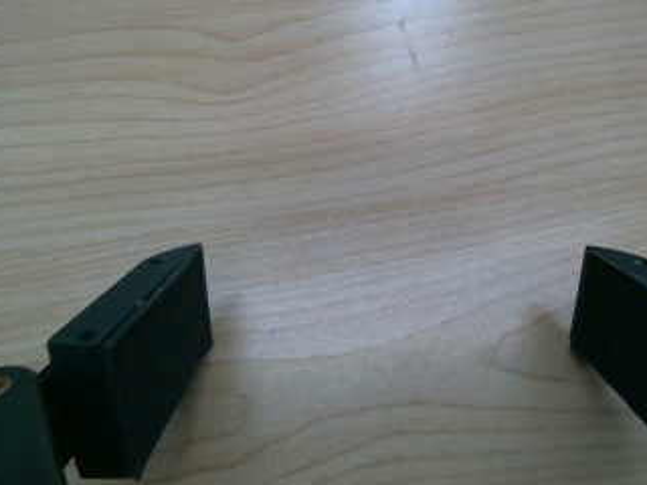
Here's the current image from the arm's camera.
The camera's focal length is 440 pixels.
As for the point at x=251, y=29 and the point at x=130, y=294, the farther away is the point at x=251, y=29.
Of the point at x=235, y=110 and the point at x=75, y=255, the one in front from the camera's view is the point at x=75, y=255.
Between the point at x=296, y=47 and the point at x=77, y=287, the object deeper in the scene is the point at x=296, y=47.
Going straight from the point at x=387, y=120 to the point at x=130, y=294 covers 9.1 centimeters.
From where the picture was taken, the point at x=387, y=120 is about 13.2 centimeters away.
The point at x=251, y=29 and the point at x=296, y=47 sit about 1.9 centimeters from each other.
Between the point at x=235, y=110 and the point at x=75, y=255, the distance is 6.1 centimeters.
